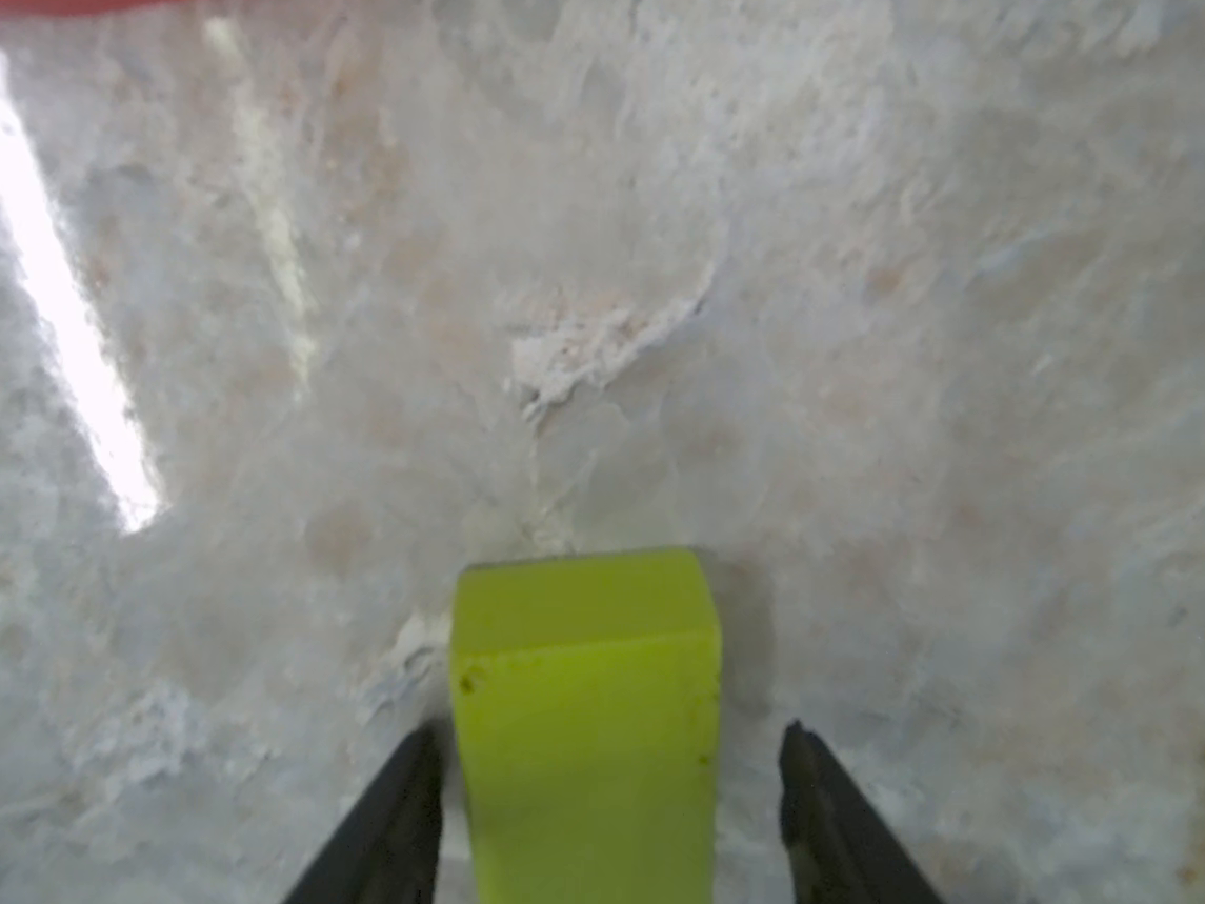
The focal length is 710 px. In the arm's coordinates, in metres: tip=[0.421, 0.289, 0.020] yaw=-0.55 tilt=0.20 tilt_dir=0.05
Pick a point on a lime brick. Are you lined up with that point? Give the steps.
Lime brick: pixel (584, 748)
Where the gripper would land: (625, 766)
Error right in the picture ≈ -0.006 m
Error up in the picture ≈ 0.014 m
Picture right, in the arm's axes = (cos(yaw), sin(yaw)) = (cos(-0.55), sin(-0.55)) = (0.853, -0.523)
Picture up, in the arm's axes = (-sin(yaw), cos(yaw)) = (0.523, 0.853)
Move = error right * picture right + error up * picture up = -0.006 * (0.853, -0.523) + 0.014 * (0.523, 0.853) = (0.002, 0.015) m
Target = tip + move = (0.421, 0.289) + (0.002, 0.015) = (0.423, 0.304) m
Length of the move = sqrt(0.002^2 + 0.015^2) = 0.015 m
Lined up (within 0.02 m)? 0.015 < 0.02, so yes
